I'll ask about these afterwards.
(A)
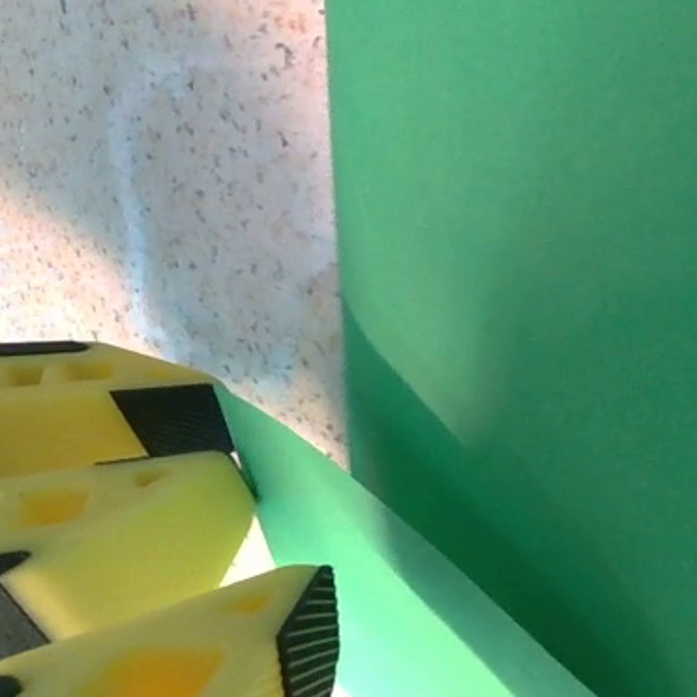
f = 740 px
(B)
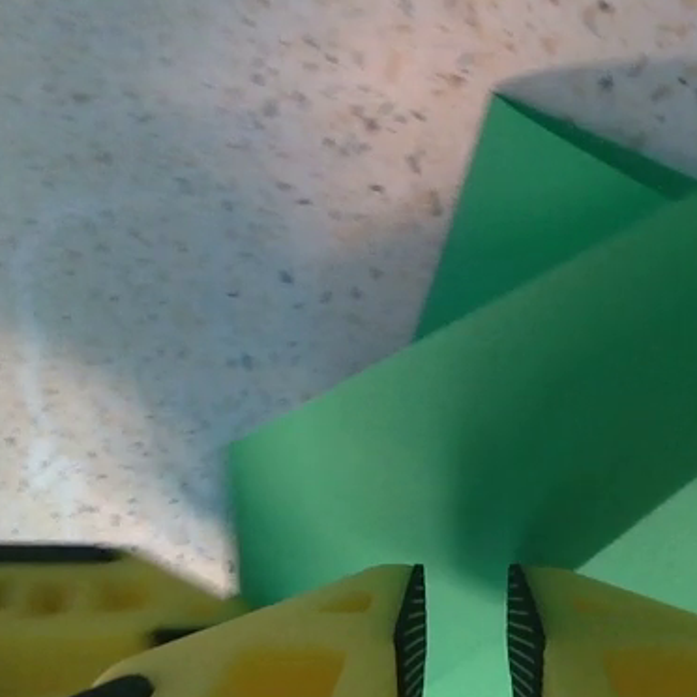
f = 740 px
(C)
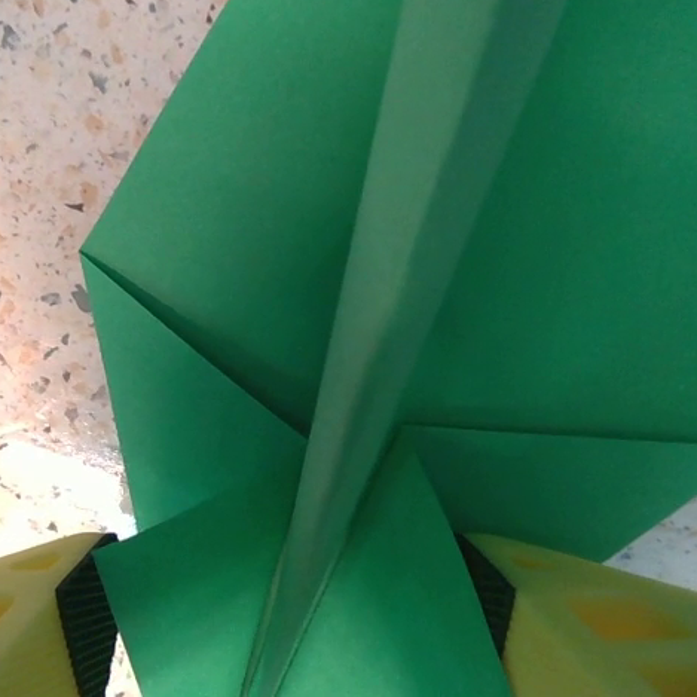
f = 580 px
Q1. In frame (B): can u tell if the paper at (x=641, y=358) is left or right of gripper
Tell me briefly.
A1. It's right for the paper at (x=641, y=358).

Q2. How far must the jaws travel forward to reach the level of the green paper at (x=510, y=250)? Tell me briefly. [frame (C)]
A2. 0.020 metres more.

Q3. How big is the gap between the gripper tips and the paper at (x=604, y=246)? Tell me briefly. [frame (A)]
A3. roughly 0.047 metres

